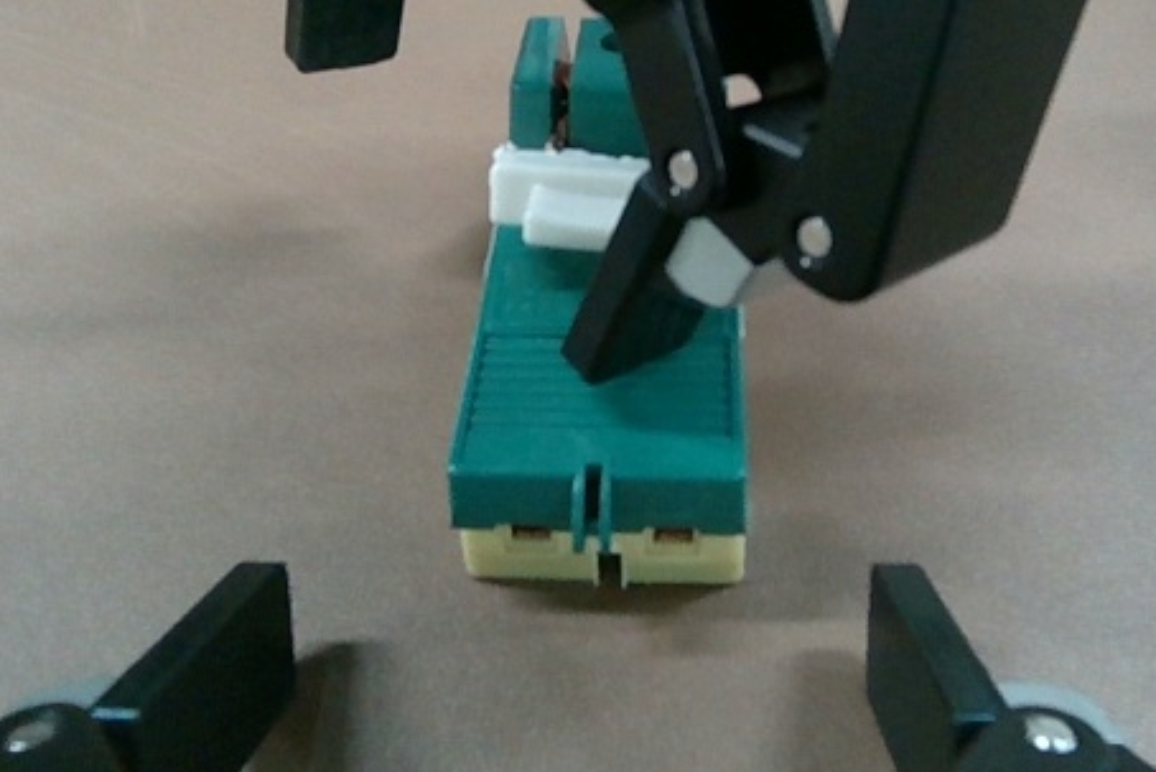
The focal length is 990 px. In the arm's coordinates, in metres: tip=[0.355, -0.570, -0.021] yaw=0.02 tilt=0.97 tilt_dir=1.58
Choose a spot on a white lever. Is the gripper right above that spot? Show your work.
White lever: pixel (558, 192)
Spot straight below the gripper: (577, 621)
Gap right in the image ~ -0.001 m
Gap up in the image ~ 0.039 m
Image right, in the arm's axes = (cos(yaw), sin(yaw)) = (cos(0.02), sin(0.02)) = (1.000, 0.020)
Image up, in the arm's axes = (-sin(yaw), cos(yaw)) = (-0.020, 1.000)
Move = gap right * image right + gap up * image up = -0.001 * (1.000, 0.020) + 0.039 * (-0.020, 1.000) = (-0.002, 0.039) m
Target = tip + move = (0.355, -0.570) + (-0.002, 0.039) = (0.353, -0.531) m
Length of the move = sqrt((-0.002)**2 + 0.039**2) = 0.039 m
Lined up (within 0.02 m)? 0.039 >= 0.02, so no
